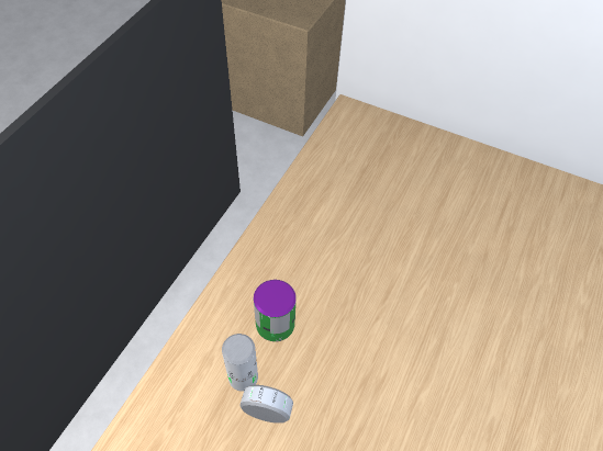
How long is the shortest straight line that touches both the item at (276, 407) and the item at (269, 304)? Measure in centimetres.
about 11.0 cm
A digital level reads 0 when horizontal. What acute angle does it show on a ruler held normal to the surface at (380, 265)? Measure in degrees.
about 90°
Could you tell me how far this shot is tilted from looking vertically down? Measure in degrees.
about 36°
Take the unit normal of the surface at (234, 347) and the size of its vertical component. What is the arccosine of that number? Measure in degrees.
about 0°
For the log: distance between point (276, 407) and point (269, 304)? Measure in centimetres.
about 17.2 cm
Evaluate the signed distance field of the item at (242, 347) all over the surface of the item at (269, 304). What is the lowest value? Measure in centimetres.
about 5.6 cm
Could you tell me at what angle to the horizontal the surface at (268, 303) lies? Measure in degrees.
about 0°
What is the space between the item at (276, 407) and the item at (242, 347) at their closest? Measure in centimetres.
about 1.0 cm
